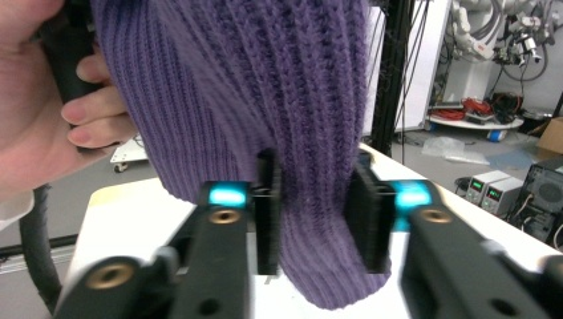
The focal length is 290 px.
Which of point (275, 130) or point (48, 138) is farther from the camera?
point (48, 138)

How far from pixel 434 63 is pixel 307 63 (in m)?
2.44

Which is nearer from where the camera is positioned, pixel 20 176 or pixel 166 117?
pixel 166 117

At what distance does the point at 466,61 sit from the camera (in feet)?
8.31

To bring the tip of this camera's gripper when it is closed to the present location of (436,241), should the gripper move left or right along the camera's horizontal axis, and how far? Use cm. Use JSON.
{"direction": "right", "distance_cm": 2.5}

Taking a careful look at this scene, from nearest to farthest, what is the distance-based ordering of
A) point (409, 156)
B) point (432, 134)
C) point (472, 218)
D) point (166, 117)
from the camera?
point (166, 117), point (472, 218), point (409, 156), point (432, 134)

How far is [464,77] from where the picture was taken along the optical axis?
258.9 cm

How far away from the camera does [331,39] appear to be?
9.1 cm

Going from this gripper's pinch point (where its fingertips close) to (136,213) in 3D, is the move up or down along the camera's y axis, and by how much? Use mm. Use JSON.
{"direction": "down", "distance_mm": 80}

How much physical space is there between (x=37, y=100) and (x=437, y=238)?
0.21 m

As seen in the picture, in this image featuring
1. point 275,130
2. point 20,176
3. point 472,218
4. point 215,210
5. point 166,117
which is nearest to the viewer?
point 215,210

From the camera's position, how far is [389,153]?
4.803 feet

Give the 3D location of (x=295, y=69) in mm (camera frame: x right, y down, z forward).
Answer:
(5, -30, 95)

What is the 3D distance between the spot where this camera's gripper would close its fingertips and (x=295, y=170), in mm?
5

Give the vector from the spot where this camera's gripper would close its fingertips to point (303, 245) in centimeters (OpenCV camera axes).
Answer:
(0.1, 3.0, 1.8)

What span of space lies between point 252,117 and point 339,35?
0.04m

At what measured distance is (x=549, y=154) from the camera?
6.944ft

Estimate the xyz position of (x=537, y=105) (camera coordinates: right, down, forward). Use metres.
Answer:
(2.316, -0.492, 2.587)

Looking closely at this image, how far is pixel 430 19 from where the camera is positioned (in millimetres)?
1972

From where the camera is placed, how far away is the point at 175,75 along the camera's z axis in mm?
131

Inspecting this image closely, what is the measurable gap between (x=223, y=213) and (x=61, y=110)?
150 mm

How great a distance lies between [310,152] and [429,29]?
7.656ft

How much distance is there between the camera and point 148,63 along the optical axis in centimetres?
13.1

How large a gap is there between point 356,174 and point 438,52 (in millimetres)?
2452

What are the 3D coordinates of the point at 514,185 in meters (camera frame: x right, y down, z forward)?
(1.187, 0.129, 1.453)

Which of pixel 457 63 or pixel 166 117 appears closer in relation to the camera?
pixel 166 117

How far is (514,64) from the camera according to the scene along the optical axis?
2.31 metres
